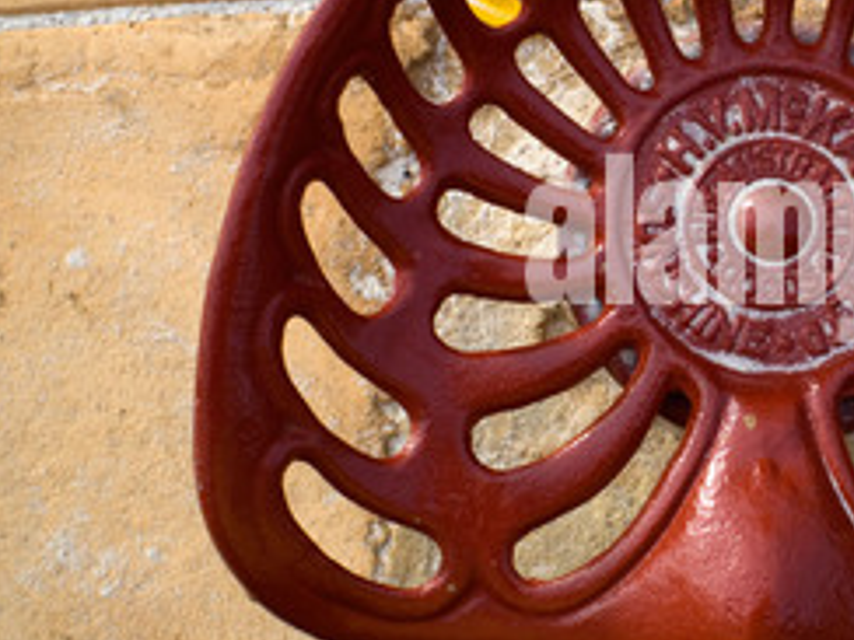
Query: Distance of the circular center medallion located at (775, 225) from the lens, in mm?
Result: 786 mm
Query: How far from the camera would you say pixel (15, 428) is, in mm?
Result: 906 mm
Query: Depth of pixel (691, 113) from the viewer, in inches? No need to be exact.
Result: 32 in
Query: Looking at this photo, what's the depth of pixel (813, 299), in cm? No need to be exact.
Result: 79 cm
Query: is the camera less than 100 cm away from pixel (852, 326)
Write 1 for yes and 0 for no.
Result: 1
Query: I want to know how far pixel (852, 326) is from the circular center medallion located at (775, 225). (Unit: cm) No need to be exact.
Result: 5 cm
